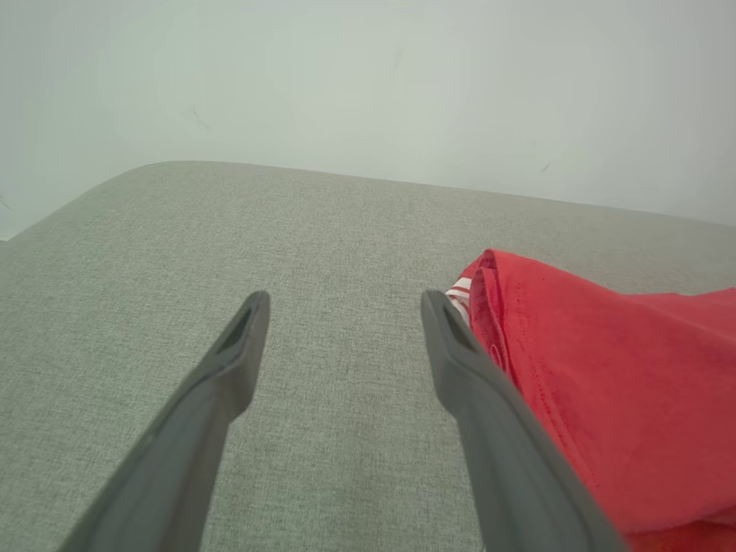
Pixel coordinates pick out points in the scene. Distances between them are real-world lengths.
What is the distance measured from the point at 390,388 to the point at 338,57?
1.760 ft

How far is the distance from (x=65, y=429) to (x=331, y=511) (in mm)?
138

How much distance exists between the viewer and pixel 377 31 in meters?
0.549

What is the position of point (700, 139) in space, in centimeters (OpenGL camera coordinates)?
(51.7, 21.2, -59.9)

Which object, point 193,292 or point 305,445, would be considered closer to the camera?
point 305,445

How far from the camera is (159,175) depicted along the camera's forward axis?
0.431 m

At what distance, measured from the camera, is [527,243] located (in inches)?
13.54

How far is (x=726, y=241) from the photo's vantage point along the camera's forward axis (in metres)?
0.414

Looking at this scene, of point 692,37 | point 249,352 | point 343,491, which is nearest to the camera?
point 249,352

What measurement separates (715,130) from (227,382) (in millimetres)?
801

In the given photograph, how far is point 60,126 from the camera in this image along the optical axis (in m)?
0.614

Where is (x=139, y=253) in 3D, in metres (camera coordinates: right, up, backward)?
(-0.178, 0.018, -0.278)

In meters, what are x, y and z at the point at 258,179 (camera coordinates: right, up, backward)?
(-0.127, 0.112, -0.431)

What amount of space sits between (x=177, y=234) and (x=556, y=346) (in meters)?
0.289

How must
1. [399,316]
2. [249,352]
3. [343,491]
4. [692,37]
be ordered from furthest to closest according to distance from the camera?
[692,37], [399,316], [343,491], [249,352]

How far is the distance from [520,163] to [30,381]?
26.50 inches

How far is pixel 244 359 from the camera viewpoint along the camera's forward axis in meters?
0.085

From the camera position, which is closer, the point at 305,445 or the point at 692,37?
the point at 305,445

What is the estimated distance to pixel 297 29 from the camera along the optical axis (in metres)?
0.549

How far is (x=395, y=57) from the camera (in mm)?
565

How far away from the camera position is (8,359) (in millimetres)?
192

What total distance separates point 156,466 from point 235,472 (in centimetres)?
12.4

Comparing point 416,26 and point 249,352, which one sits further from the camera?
point 416,26
